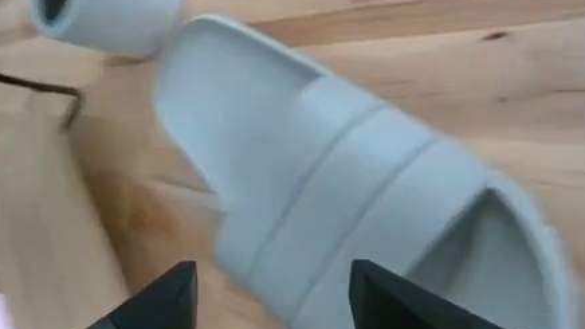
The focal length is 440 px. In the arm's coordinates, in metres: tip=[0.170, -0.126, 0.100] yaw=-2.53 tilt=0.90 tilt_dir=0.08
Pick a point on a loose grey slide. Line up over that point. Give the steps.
Loose grey slide: at (364, 216)
Spot straight below the gripper: (429, 259)
Error right in the image ≈ -0.010 m
Error up in the image ≈ 0.015 m
Image right, in the arm's axes = (cos(yaw), sin(yaw)) = (cos(-2.53), sin(-2.53)) = (-0.819, -0.574)
Image up, in the arm's axes = (-sin(yaw), cos(yaw)) = (0.574, -0.819)
Move = error right × image right + error up × image up = -0.010 × (-0.819, -0.574) + 0.015 × (0.574, -0.819) = (0.017, -0.007) m
Goal = tip + move = (0.170, -0.126) + (0.017, -0.007) = (0.187, -0.133) m
Distance to move = √(0.017² + (-0.007)²) = 0.018 m
Lined up already (within 0.02 m)? 0.018 < 0.02, so yes
